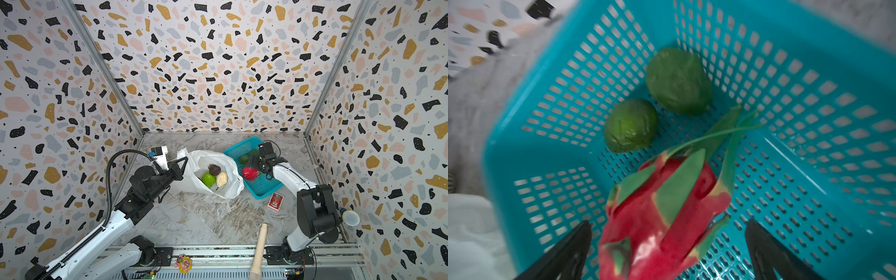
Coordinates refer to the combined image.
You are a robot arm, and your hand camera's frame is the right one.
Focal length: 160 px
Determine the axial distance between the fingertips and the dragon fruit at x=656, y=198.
1.7 cm.
